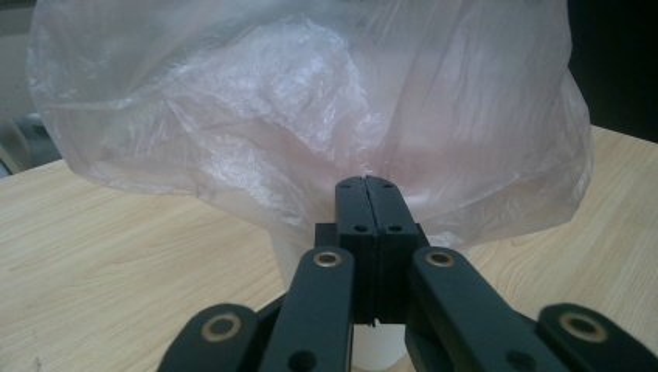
The scene depth at pixel 87,222 is 0.338 m.
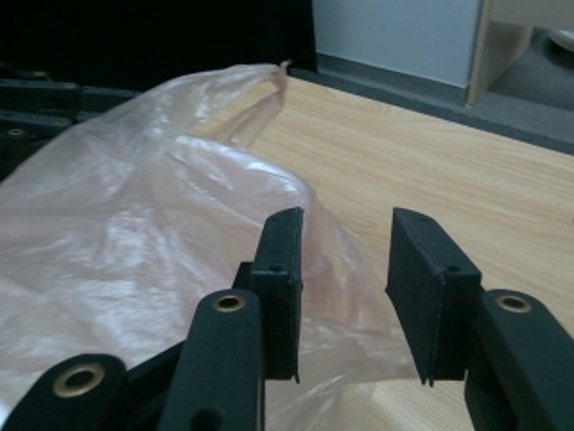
The scene depth at pixel 528,99 is 1.428 m.
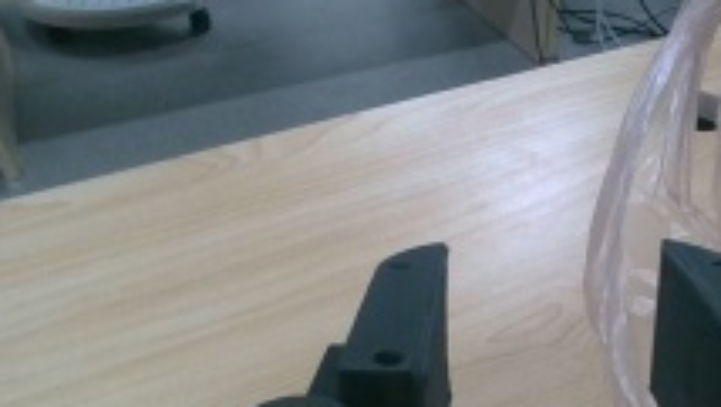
The scene depth at pixel 584,8 is 1.828 m.
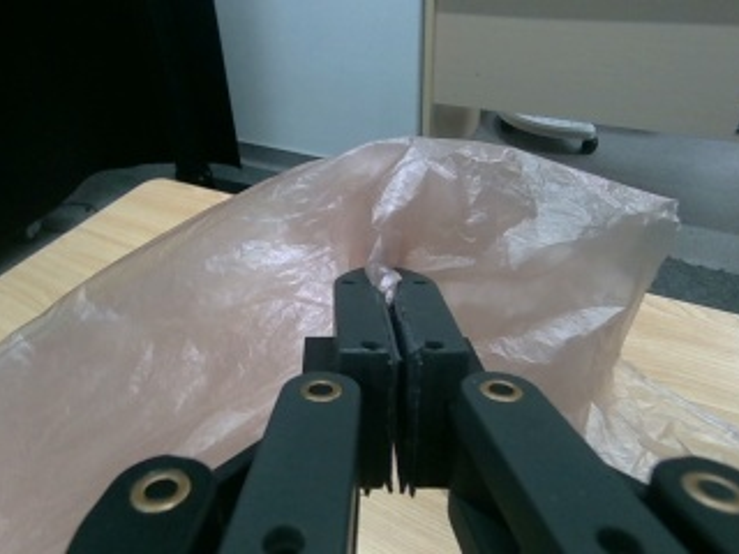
The scene depth at pixel 453,75 is 1.468 m.
